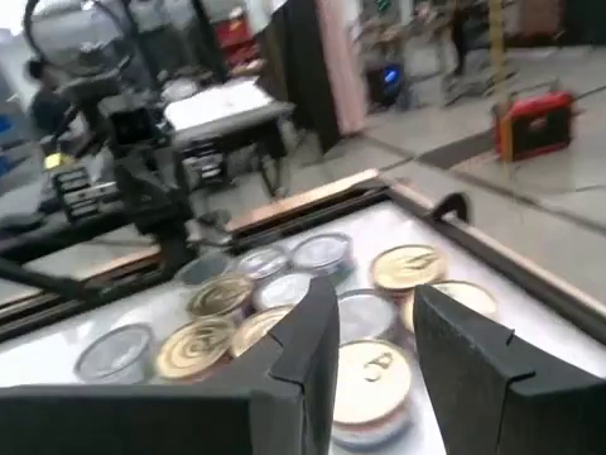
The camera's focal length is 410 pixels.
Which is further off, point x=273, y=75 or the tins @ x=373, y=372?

point x=273, y=75

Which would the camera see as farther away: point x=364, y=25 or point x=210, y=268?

point x=364, y=25

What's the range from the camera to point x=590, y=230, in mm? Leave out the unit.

1825

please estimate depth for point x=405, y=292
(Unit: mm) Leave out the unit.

424

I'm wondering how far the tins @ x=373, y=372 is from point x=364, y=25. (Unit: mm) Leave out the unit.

5119

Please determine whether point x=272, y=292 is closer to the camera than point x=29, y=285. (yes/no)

yes

